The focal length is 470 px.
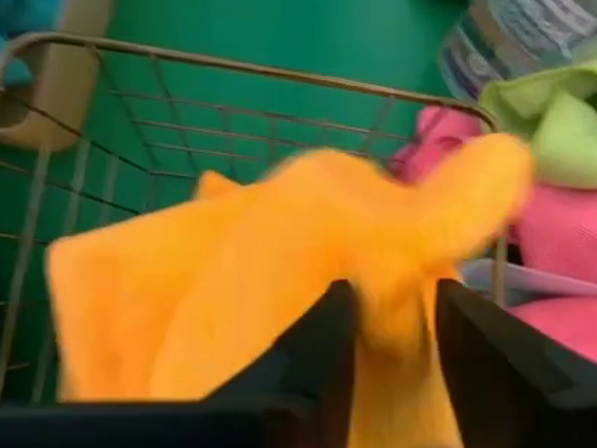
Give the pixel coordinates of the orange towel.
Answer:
(248, 288)

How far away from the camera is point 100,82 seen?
0.324 m

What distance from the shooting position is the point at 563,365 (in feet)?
0.201

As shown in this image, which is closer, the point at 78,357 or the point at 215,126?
the point at 78,357

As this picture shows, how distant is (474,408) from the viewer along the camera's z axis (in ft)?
0.252

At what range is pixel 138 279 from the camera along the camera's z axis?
220 mm

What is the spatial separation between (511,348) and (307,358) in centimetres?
3.1

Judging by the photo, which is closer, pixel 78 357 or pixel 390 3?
pixel 78 357

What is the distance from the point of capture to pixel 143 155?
321 millimetres

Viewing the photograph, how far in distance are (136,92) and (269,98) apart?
0.089m

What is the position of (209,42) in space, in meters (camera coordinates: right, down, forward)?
(-0.061, -0.127, 0.332)

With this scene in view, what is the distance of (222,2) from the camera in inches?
13.26

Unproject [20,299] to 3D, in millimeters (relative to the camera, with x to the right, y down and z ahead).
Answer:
(-170, 47, 302)

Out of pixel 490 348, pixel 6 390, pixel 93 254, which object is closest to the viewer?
pixel 490 348

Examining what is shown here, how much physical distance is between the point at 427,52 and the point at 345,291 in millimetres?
294

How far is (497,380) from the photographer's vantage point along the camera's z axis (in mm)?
67

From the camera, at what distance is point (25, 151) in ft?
1.028

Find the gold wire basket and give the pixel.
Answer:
(176, 55)

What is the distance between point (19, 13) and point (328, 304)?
0.314m
